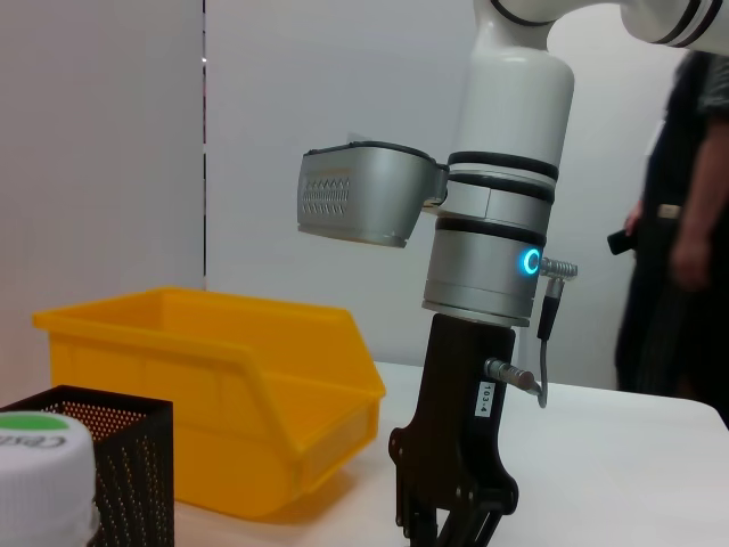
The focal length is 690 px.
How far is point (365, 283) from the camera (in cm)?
85.2
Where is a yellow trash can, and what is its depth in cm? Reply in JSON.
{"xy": [285, 435], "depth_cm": 41.9}
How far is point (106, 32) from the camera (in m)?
0.68
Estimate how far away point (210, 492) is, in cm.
46.1
